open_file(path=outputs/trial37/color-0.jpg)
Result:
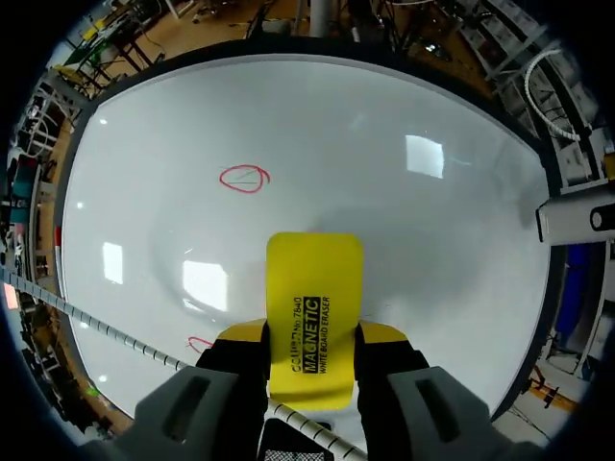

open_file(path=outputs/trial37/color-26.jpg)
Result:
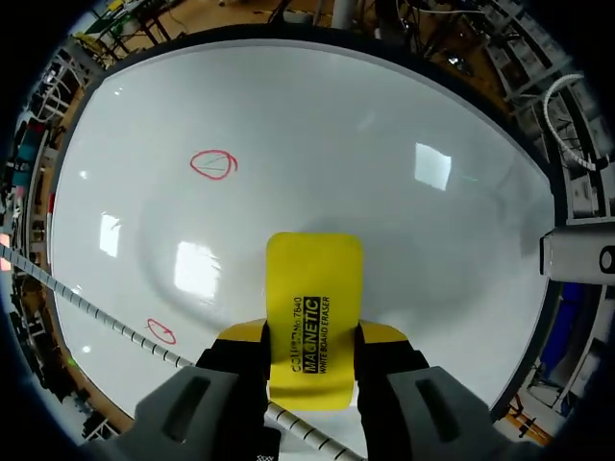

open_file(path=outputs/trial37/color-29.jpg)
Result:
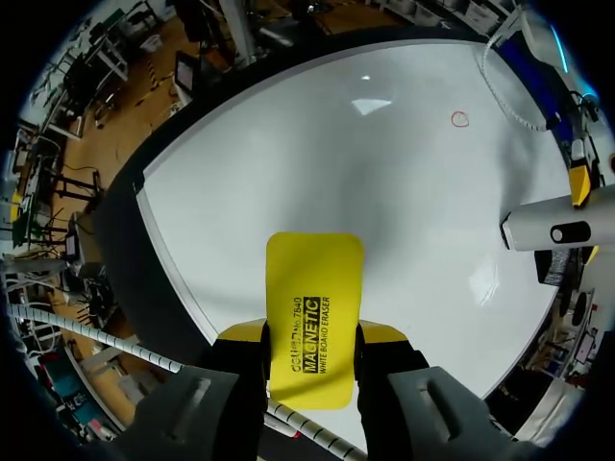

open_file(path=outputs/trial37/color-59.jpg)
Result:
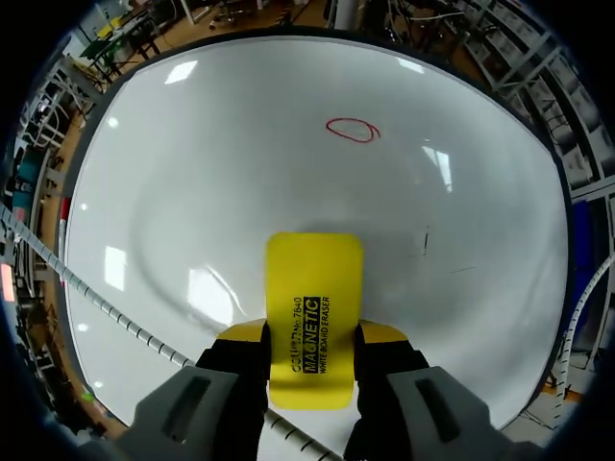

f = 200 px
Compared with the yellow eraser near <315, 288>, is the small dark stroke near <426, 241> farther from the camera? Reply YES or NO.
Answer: YES
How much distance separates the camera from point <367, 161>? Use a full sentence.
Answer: Point <367, 161> has a depth from the camera of 0.140 m.
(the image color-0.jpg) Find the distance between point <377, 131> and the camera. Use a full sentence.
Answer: Point <377, 131> appears at a camera distance of 0.158 m.
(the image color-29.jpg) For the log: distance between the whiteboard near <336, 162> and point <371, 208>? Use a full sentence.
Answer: From the whiteboard near <336, 162> to point <371, 208> it is 0.052 m.
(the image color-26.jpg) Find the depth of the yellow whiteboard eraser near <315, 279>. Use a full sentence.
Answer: Along the camera's viewing axis, the yellow whiteboard eraser near <315, 279> is 0.091 m out.
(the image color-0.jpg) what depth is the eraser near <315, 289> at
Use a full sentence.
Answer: The eraser near <315, 289> is at a depth of 0.090 m.
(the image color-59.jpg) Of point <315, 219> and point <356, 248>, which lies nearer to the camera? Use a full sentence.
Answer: Of point <315, 219> and point <356, 248>, the camera is closer to point <356, 248>.
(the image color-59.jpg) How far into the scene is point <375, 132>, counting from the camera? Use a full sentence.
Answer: The distance between the lens and point <375, 132> is 0.144 m.
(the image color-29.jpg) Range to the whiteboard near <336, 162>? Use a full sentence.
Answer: The camera sees the whiteboard near <336, 162> at a depth of 0.175 m.
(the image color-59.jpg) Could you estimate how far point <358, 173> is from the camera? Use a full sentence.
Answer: The distance between the lens and point <358, 173> is 0.139 m.
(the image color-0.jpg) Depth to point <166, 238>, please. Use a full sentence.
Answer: The camera is separated from point <166, 238> by 0.150 m.
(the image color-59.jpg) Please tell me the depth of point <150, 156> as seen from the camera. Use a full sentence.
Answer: From the lens, point <150, 156> is about 0.139 m away.
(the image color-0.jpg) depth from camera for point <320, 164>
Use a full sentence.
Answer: Point <320, 164> lies at roughly 0.156 m from the camera.
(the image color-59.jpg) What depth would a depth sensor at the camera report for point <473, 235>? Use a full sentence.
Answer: Point <473, 235> is at a depth of 0.136 m.
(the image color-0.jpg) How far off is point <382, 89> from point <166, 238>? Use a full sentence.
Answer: The direct distance between point <166, 238> and point <382, 89> works out to 0.257 m.
